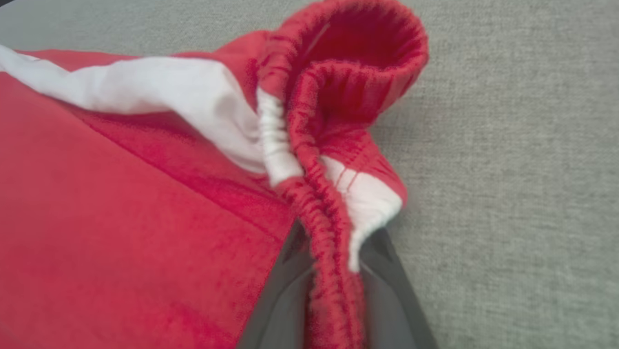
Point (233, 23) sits 18.1 cm from the camera.
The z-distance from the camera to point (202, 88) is 9.6 cm.
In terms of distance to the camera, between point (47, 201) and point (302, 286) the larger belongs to point (47, 201).
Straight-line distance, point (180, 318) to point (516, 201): 9.3 cm.
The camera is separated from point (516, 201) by 8.6 cm.
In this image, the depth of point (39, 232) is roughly 11.8 cm.
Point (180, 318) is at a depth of 8.9 cm.
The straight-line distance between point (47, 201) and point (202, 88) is 7.8 cm.
